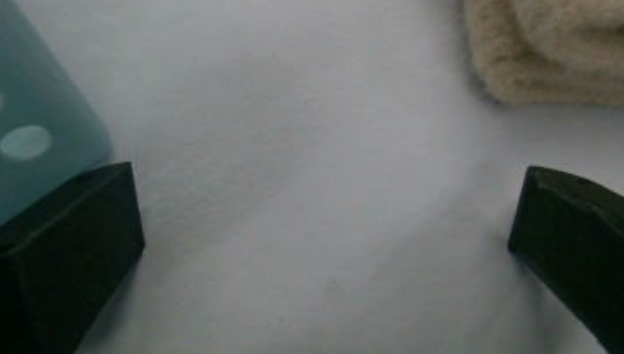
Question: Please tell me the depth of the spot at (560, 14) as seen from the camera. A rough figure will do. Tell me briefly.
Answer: 3 inches or so.

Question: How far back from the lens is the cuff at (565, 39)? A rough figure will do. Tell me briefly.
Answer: It's roughly 3 inches from the lens.

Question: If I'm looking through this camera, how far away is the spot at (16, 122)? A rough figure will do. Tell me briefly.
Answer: It's 3 inches away.

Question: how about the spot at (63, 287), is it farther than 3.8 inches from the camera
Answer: No.

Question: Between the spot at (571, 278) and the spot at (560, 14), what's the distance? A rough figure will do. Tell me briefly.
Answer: Approximately 2 inches.

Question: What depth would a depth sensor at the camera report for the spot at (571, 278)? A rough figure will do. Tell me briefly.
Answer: It's 3 inches away.

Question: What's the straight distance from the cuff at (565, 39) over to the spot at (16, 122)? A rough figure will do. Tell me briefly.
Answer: roughly 5 inches

